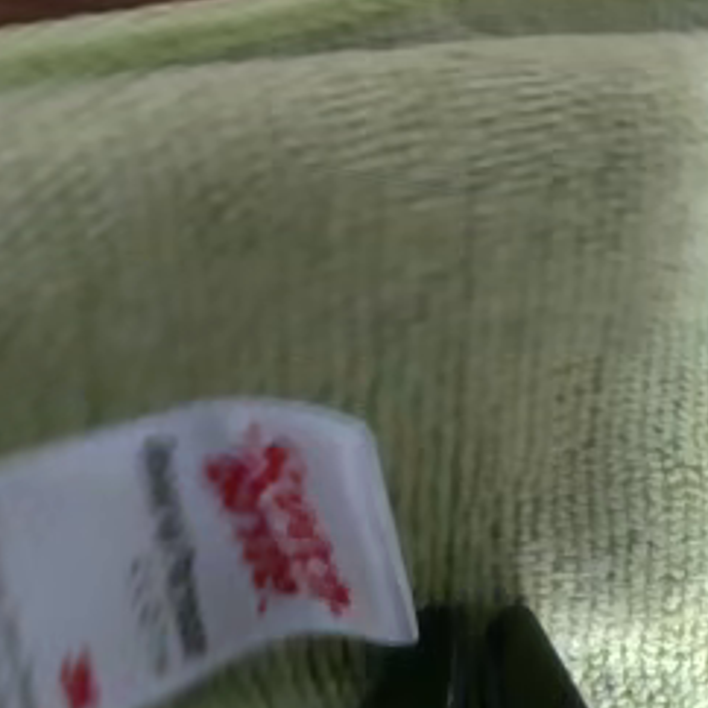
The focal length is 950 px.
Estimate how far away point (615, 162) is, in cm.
9.7
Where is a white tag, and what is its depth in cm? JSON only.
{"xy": [39, 592], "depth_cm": 8.3}
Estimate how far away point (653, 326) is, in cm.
10.0
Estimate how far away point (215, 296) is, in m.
0.085
